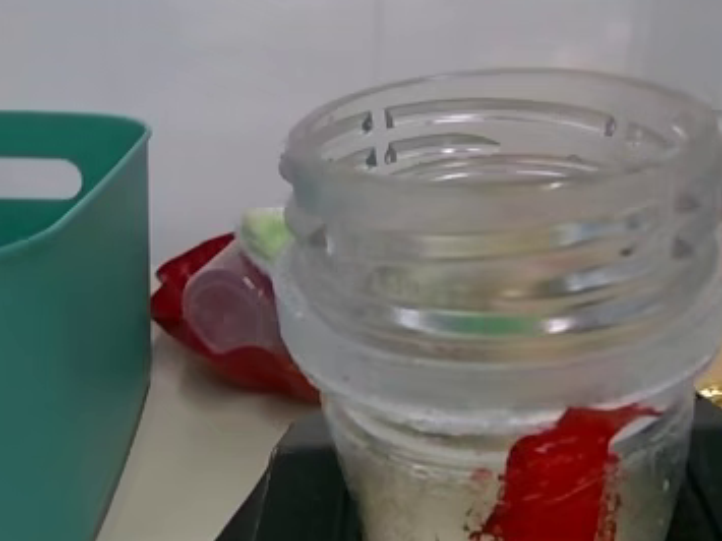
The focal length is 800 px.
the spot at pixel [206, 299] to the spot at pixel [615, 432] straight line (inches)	18
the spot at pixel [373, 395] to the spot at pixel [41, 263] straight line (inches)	10
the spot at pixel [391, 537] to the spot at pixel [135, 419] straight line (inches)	16
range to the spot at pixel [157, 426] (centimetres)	46
